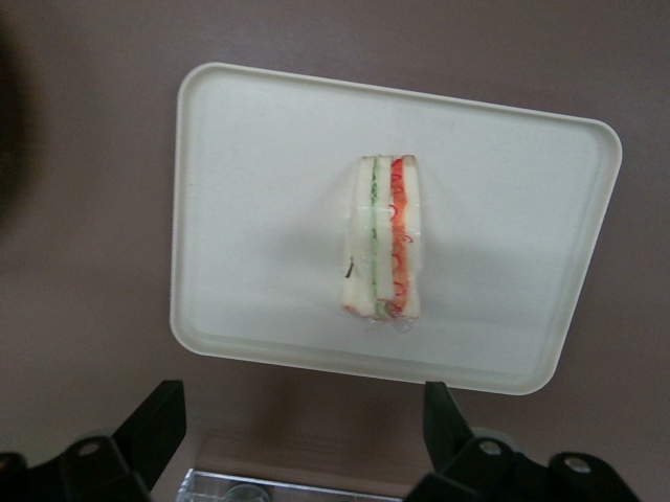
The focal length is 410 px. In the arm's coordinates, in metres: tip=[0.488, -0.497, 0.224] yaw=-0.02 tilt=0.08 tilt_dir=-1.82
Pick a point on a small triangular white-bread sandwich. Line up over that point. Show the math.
Small triangular white-bread sandwich: pixel (384, 235)
Going straight down, the gripper lands at: (327, 256)
Error right in the picture ≈ 0.048 m
Error up in the picture ≈ 0.028 m
Picture right, in the arm's axes = (cos(yaw), sin(yaw)) = (cos(-0.02), sin(-0.02)) = (1.000, -0.020)
Picture up, in the arm's axes = (-sin(yaw), cos(yaw)) = (0.020, 1.000)
Move = error right × picture right + error up × picture up = 0.048 × (1.000, -0.020) + 0.028 × (0.020, 1.000) = (0.049, 0.027) m
Target = tip + move = (0.488, -0.497) + (0.049, 0.027) = (0.537, -0.470) m
Distance to move = √(0.049² + 0.027²) = 0.056 m
Lined up before moving (within 0.02 m)? 0.056 ≥ 0.02, so no
